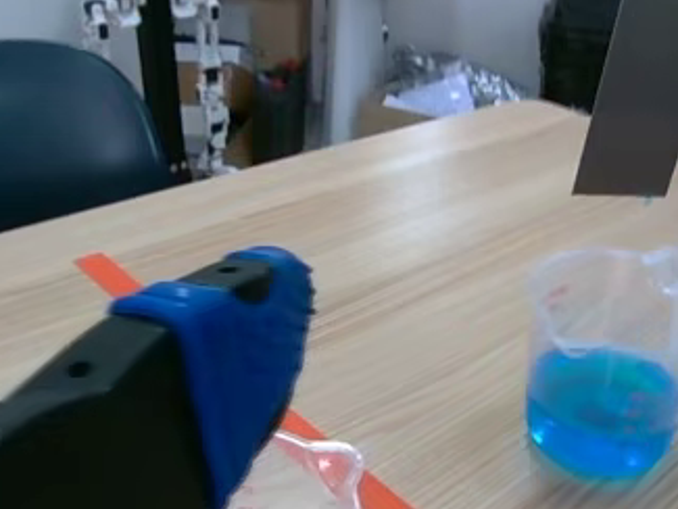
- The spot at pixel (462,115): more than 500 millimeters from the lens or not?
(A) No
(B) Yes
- B
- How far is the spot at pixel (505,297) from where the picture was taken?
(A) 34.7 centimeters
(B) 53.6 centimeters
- B
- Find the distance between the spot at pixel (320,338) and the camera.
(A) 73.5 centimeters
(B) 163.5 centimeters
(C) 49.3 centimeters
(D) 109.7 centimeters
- C
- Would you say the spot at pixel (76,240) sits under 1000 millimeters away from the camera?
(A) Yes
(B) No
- A
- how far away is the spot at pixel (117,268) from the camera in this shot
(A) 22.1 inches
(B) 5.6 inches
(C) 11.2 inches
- A
